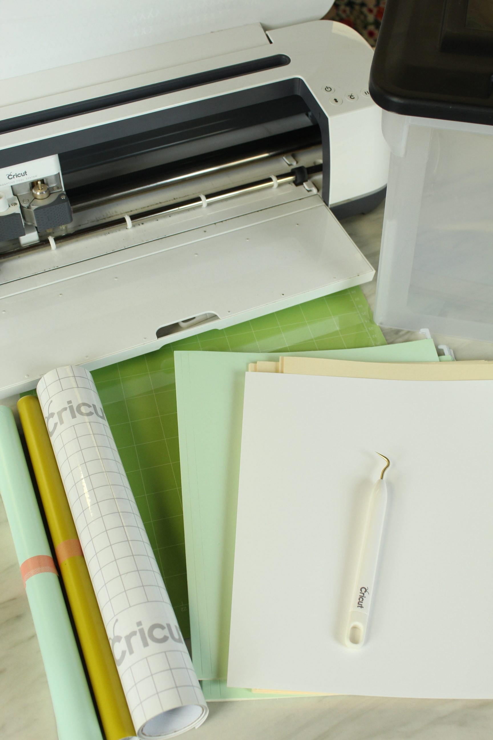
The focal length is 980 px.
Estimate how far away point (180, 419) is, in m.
0.87
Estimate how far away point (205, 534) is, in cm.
80.7
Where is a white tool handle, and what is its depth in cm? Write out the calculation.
Position in the image: (367, 567)
Endpoints: (353, 647), (381, 479)
Apparent size = √((381 - 353)² + (647 - 479)²) = 170 px
True size ≈ 13.3 cm
Distance from the camera = focal length × true size / apparent size = 980 × 13.3 / 170 = 76.7 cm
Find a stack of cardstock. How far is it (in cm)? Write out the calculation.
Position in the image: (219, 485)
Endpoints: (208, 699), (261, 355)
Apparent size = √((261 - 208)² + (699 - 355)²) = 348 px
True size ≈ 29.5 cm
Distance from the camera = focal length × true size / apparent size = 980 × 29.5 / 348 = 83.1 cm
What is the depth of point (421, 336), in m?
0.94
